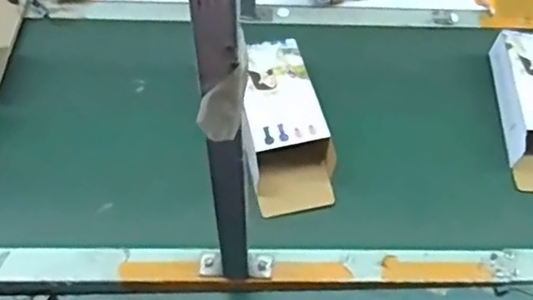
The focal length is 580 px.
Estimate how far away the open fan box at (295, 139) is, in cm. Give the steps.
Edge pixels: (265, 42), (303, 211)
Real size ≈ 23.5 cm
Size in the image = √((303 - 265)² + (211 - 42)²) = 173 px
Depth = focal length × real size / size in the image = 580 × 23.5 / 173 = 78.8 cm
